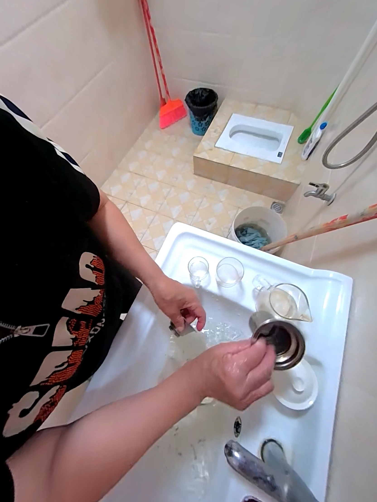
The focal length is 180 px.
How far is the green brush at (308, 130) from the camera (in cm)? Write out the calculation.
Edge pixels: (337, 87), (299, 144)
Real size across the view ≈ 46.7 cm
Size in the image = √((337 - 299)² + (144 - 87)²) = 69 px
Distance = focal length · real size / size in the image = 180 · 46.7 / 69 = 121.8 cm
